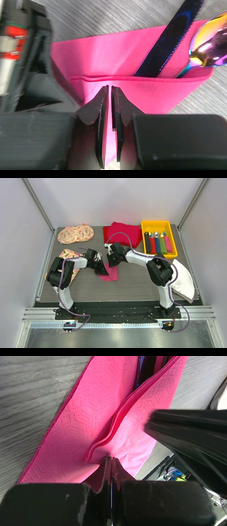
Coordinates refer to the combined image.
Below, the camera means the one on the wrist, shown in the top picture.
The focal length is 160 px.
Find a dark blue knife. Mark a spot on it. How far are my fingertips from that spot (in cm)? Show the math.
Where the fingertips would meet: pixel (110, 91), depth: about 14.9 cm
Dark blue knife: pixel (178, 35), depth: about 14.3 cm
Ahead = object depth - fingertip depth = 14.3 - 14.9 = -0.6 cm
Right of the fingertips: about 6.1 cm
Down from the fingertips: about -5.1 cm
Total distance = sqrt(ahead^2 + right^2 + down^2) = sqrt((-0.6)^2 + 6.1^2 + (-5.1)^2) = 8.0 cm
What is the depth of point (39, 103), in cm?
14.3
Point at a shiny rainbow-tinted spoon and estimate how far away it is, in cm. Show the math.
Pixel: (217, 35)
Edges: (203, 23), (216, 66)
Apparent size = sqrt((216 - 203)^2 + (66 - 23)^2) = 45 px
Real size: about 3.6 cm
Depth = focal length * real size / apparent size = 160 * 3.6 / 45 = 12.8 cm
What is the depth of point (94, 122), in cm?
6.7
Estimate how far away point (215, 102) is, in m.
0.151
